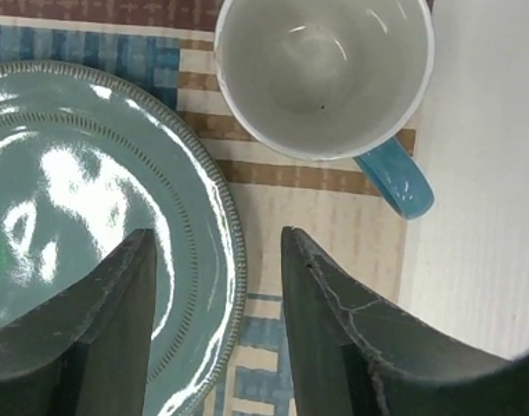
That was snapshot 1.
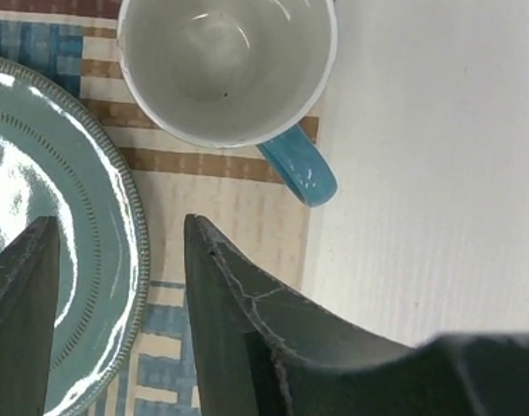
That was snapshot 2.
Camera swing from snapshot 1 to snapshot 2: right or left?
right
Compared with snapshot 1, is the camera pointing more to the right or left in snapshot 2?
right
